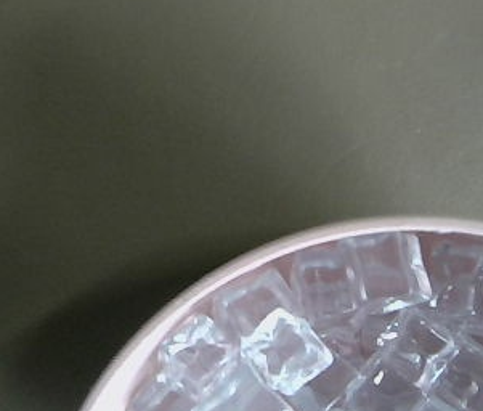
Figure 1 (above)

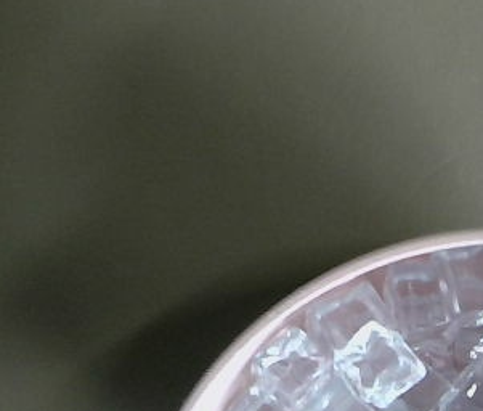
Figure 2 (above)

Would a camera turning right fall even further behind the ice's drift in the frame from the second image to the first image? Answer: yes
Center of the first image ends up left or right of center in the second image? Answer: right
